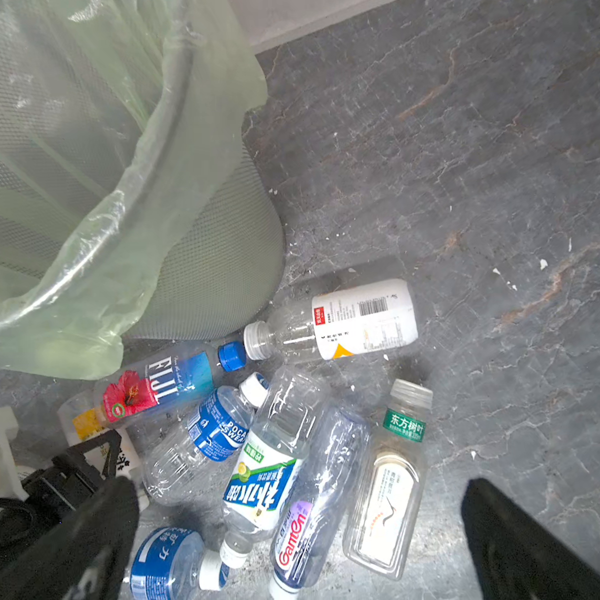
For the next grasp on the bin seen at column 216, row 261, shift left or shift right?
left
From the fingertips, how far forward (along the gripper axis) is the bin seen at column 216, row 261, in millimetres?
around 181 mm
